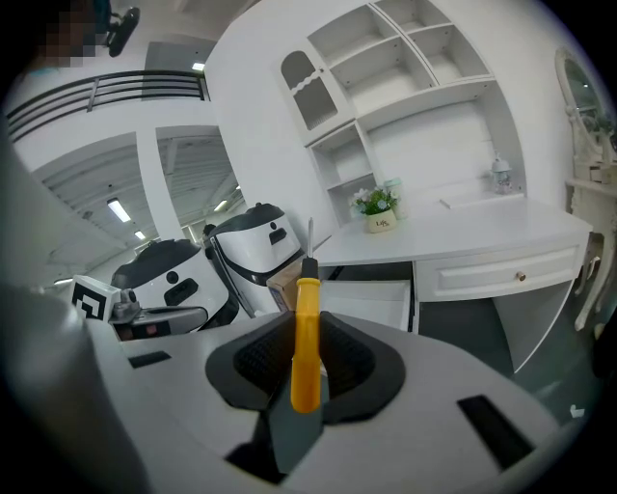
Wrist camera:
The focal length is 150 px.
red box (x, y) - not in view
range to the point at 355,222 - 87.8 cm
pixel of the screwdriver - 306,337
